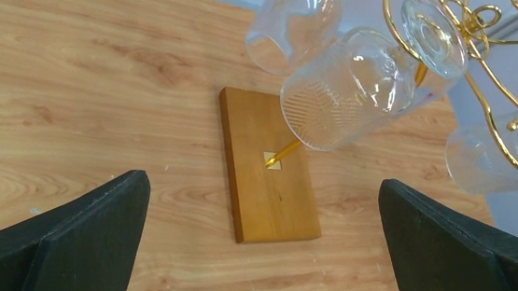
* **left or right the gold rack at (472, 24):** Right.
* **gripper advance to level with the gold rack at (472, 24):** 18.8 centimetres.
